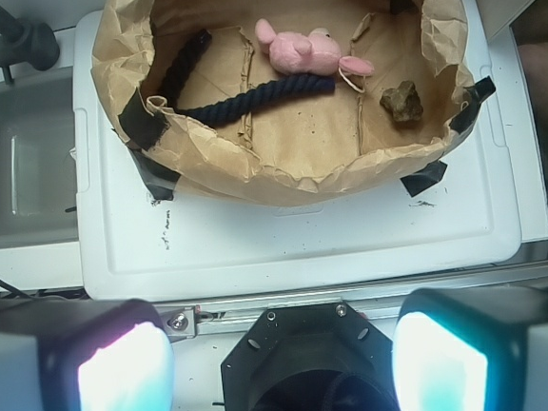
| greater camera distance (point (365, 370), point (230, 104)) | Point (230, 104) |
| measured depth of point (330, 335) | 10.0 inches |
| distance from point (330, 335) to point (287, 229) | 3.8 inches |
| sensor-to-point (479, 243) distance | 11.0 inches |
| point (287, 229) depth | 11.2 inches |
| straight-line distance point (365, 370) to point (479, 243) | 6.3 inches |
